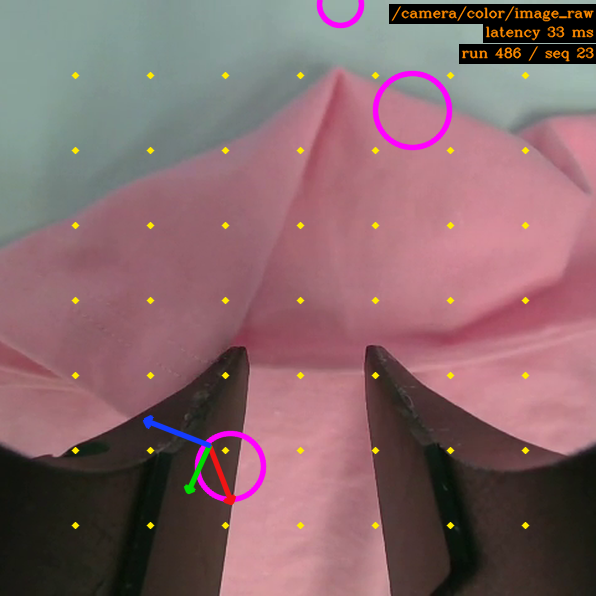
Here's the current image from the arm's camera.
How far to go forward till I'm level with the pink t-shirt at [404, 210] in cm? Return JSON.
{"estimate_cm": 3.7}
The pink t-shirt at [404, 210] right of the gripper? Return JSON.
{"estimate": true}
